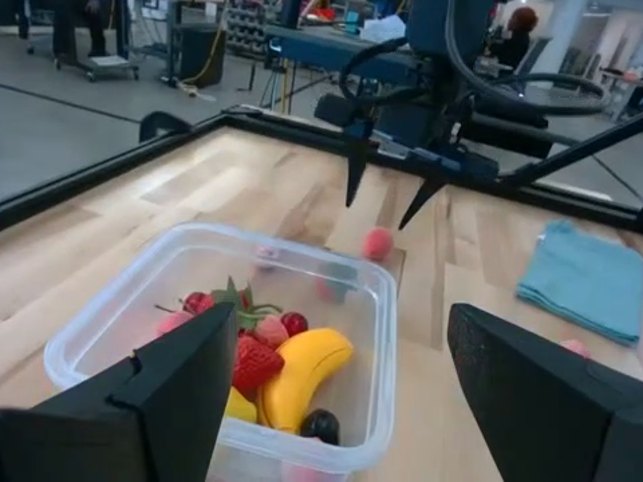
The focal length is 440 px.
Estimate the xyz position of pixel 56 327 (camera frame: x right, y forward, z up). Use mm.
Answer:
(-197, 313, -64)

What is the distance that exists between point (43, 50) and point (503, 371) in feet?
19.201

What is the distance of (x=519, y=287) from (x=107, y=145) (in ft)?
9.411

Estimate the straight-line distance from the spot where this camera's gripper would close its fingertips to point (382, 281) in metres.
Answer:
0.229

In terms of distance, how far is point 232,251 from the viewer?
1.260 feet

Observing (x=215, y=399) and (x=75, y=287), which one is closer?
(x=215, y=399)

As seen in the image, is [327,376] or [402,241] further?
[402,241]

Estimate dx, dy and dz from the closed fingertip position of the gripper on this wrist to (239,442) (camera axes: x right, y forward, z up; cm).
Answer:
(-4.6, 9.8, -7.8)

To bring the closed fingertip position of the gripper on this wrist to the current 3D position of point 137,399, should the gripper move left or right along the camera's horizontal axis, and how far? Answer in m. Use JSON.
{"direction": "left", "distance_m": 0.031}

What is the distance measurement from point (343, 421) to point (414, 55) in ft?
0.986

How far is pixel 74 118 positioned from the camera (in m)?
3.070

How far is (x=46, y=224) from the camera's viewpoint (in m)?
0.426

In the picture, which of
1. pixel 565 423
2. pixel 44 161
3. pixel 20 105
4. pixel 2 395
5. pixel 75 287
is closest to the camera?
pixel 565 423

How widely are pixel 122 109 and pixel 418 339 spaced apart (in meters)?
3.649

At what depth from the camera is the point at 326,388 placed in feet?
1.020

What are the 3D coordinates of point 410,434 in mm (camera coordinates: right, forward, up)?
(60, 293, -131)

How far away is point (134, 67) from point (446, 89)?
4.565 m

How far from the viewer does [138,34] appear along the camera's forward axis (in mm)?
4413

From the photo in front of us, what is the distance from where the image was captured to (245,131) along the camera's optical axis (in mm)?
860

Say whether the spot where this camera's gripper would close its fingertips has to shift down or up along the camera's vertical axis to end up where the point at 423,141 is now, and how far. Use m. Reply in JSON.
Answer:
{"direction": "up", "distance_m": 0.108}

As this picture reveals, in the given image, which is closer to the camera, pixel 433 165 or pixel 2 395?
pixel 2 395

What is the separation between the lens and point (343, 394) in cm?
30.9

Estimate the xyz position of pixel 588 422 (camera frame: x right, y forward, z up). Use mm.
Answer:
(38, 63, -26)

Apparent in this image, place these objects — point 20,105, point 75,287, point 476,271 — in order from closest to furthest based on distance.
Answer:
point 75,287 → point 476,271 → point 20,105

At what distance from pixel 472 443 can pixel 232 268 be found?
0.238 metres

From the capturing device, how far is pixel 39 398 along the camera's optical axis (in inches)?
10.36

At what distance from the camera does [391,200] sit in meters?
0.674
